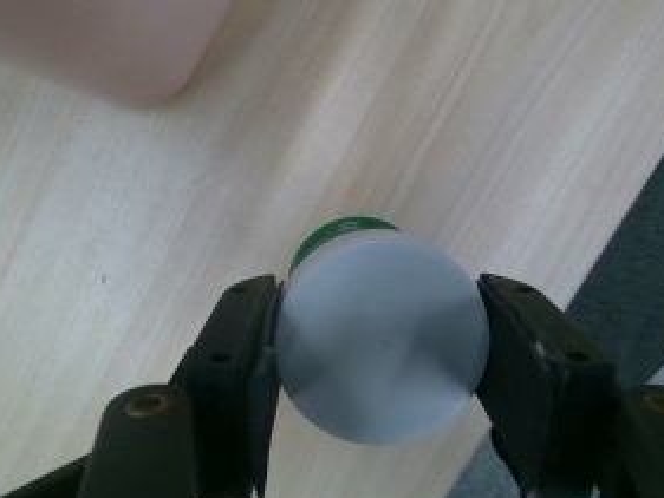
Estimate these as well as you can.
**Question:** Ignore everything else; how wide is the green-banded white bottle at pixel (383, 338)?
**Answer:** Around 3.9 cm

